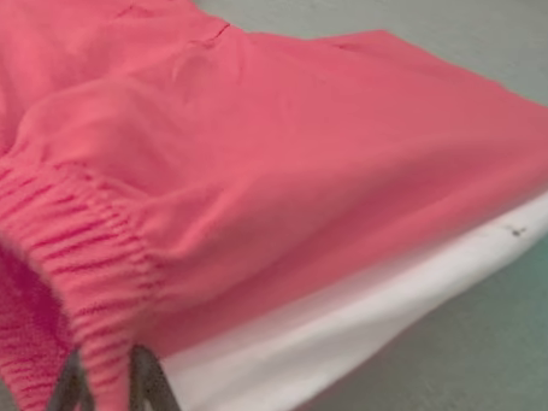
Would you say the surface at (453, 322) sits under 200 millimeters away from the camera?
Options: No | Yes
No
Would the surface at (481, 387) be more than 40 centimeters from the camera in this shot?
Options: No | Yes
No
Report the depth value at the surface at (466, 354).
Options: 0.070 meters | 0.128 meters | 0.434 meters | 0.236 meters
0.236 meters
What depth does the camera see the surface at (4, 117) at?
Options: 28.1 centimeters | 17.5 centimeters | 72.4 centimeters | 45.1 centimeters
17.5 centimeters
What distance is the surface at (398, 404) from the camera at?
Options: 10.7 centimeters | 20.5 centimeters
20.5 centimeters
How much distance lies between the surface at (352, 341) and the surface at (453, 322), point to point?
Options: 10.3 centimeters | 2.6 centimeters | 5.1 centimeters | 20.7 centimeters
10.3 centimeters
